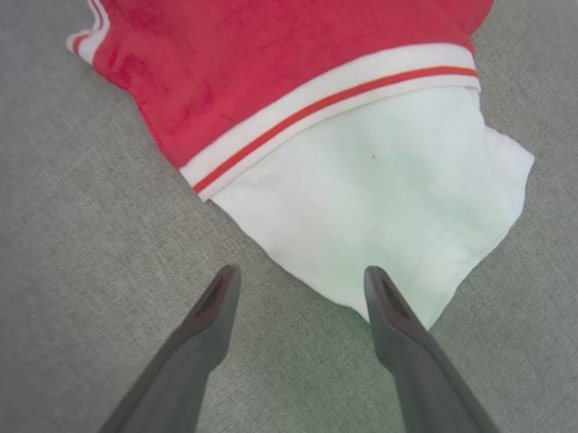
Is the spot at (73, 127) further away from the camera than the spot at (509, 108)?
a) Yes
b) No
b)
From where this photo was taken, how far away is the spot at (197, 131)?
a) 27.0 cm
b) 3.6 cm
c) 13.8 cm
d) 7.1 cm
c)
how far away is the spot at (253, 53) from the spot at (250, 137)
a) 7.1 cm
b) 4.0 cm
b)
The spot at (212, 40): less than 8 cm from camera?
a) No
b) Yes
a)
